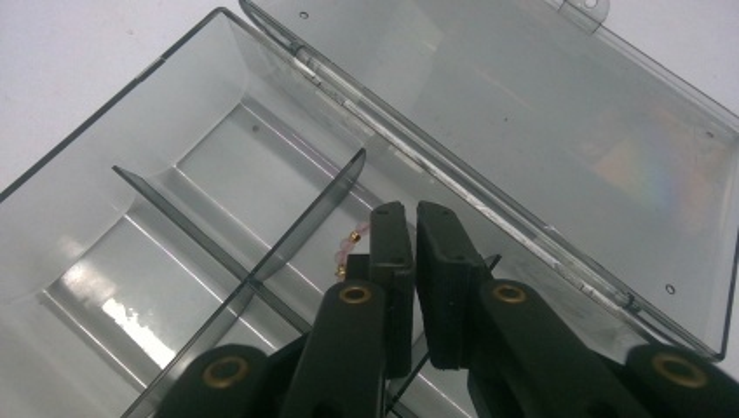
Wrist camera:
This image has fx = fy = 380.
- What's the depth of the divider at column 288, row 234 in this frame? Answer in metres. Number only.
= 0.132
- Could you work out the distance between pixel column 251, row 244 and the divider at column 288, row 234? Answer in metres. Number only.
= 0.023
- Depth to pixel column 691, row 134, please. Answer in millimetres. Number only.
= 168
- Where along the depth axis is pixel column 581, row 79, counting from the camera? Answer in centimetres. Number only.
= 17.2
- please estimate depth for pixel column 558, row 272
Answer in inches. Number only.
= 4.4
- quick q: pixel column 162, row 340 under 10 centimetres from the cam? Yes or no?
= no
